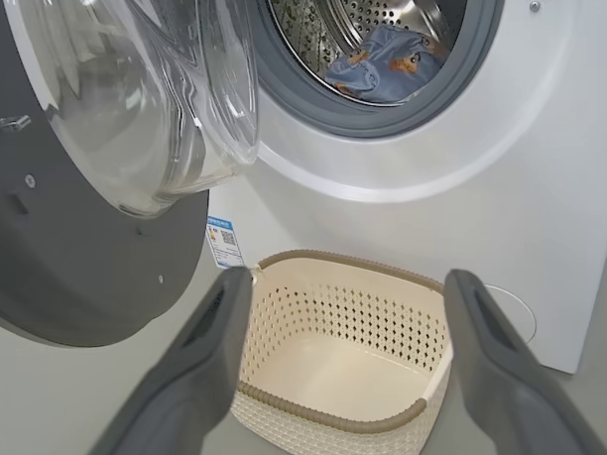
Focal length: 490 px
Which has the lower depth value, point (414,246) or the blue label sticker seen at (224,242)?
point (414,246)
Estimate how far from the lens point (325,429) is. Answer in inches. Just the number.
17.7
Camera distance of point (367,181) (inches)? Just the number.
23.0
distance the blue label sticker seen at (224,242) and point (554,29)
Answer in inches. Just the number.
21.9
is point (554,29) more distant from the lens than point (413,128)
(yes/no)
No.
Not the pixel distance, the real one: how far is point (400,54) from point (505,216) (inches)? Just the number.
10.2
